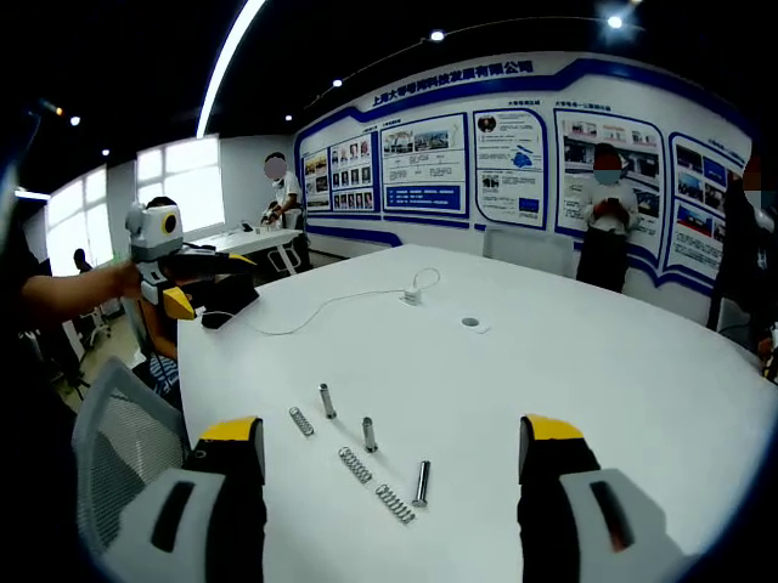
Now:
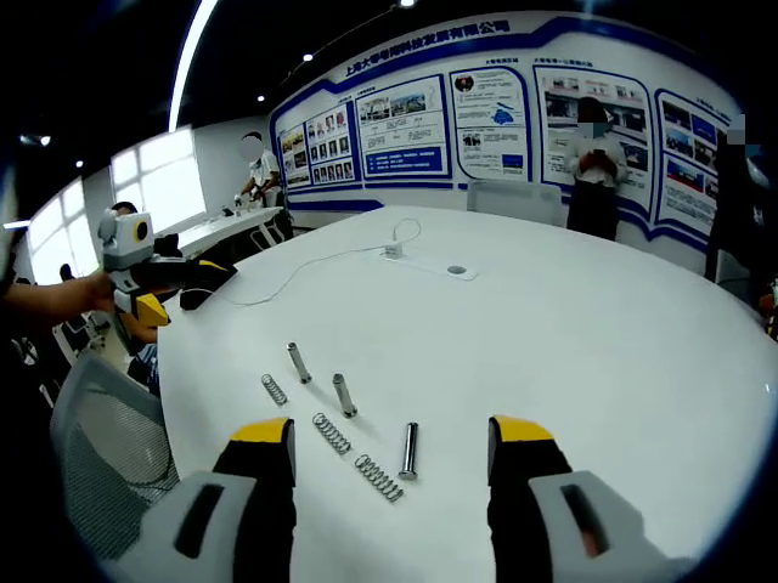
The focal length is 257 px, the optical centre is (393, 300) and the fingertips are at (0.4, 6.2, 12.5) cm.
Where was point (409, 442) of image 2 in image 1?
[422, 477]
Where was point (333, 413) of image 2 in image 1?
[357, 448]
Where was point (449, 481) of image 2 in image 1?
[454, 510]
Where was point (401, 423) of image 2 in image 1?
[416, 460]
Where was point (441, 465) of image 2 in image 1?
[449, 497]
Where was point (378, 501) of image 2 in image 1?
[394, 523]
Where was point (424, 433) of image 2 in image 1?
[435, 470]
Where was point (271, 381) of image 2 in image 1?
[298, 414]
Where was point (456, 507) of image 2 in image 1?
[463, 531]
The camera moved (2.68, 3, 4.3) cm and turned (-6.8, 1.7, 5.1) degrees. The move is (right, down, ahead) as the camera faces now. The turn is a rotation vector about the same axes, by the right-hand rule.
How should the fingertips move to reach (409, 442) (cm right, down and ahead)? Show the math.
In image 1: (422, 477)
Lens distortion: too large to triangulate
Depth by eye ~ 21.3 cm
Right of the camera ~ 1.4 cm
Down from the camera ~ 13.3 cm
From the fingertips = (right, down, depth) - fingertips = (1.4, 13.3, 21.3) - (0.4, 6.2, 12.5) = (1.0, 7.1, 8.8) cm
Is that point where the fingertips would close? no
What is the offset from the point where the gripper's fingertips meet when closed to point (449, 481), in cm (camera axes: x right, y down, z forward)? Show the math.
In image 1: (454, 510)
Lens distortion: too large to triangulate
Depth by eye ~ 18.1 cm
Right of the camera ~ 4.9 cm
Down from the camera ~ 15.9 cm
From the fingertips = (right, down, depth) - fingertips = (4.9, 15.9, 18.1) - (0.4, 6.2, 12.5) = (4.5, 9.7, 5.6) cm
Is that point where the fingertips would close? no
